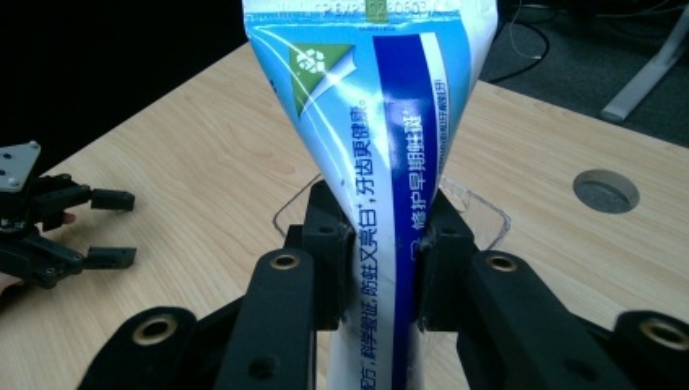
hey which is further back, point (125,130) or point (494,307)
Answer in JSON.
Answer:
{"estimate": "point (125,130)"}
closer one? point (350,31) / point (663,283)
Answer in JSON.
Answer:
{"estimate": "point (350,31)"}
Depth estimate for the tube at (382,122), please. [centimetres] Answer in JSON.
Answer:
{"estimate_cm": 7.6}
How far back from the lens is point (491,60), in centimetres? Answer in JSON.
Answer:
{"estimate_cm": 143.9}
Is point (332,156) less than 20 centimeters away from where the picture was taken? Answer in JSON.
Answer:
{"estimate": true}
